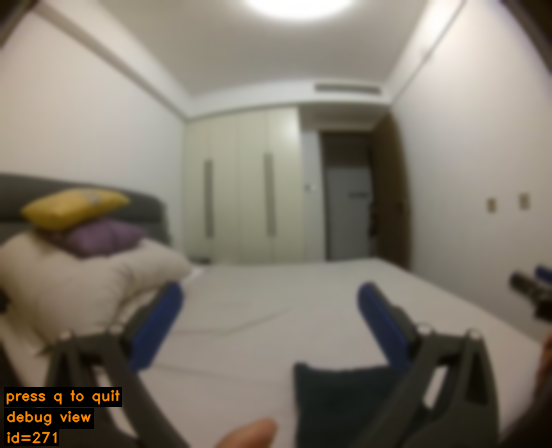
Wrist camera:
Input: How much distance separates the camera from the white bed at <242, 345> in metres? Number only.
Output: 0.66
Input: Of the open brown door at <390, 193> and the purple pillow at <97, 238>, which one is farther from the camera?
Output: open brown door
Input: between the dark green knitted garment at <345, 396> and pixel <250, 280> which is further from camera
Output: pixel <250, 280>
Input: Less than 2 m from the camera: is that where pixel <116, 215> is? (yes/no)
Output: Yes.
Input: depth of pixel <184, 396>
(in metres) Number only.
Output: 0.38
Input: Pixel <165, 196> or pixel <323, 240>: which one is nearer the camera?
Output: pixel <165, 196>
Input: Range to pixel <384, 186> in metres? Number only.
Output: 2.71
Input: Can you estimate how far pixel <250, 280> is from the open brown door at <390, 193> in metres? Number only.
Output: 2.20
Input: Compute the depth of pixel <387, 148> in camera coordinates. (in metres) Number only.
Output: 2.43
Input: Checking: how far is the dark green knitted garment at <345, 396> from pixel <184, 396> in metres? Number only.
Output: 0.39
